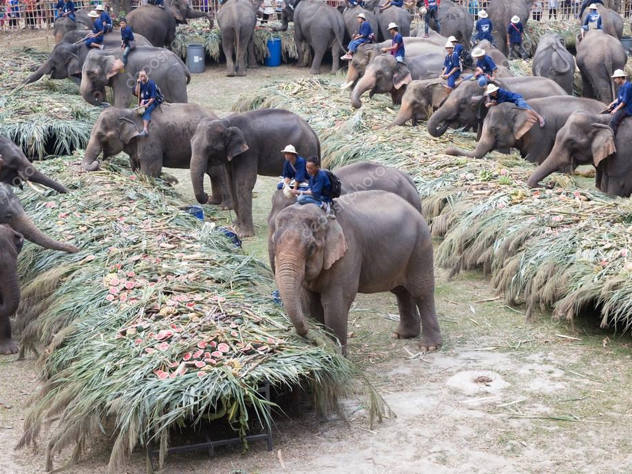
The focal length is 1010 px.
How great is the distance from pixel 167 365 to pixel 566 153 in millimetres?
7351

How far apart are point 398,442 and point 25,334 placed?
12.8 feet

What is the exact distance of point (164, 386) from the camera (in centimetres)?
747

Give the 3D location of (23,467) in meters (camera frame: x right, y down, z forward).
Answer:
(-2.22, 1.75, 7.66)

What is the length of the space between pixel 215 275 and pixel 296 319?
1.81 meters

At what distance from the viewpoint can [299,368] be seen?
7.75m

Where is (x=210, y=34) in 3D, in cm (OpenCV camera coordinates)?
(-264, -505, 2512)

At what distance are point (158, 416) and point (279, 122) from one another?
710cm

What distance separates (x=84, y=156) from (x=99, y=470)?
7.63 metres

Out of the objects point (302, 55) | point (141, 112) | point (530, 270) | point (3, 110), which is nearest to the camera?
point (530, 270)

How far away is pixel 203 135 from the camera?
1326 cm

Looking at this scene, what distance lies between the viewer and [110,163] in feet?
47.6

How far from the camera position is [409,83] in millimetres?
17684

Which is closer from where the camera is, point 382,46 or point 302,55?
point 382,46

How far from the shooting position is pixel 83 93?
18471 mm

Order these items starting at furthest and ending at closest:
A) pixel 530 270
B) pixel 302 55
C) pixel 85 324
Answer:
pixel 302 55 > pixel 530 270 > pixel 85 324

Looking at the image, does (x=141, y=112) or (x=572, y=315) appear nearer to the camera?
(x=572, y=315)

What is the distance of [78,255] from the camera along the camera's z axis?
10608 mm

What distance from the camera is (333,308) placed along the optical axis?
876 cm

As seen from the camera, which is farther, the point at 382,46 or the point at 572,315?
the point at 382,46

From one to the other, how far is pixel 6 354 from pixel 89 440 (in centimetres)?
252

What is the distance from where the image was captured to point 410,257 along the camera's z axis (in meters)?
9.47

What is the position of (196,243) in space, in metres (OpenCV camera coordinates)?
(-1.27, 0.07, 10.66)
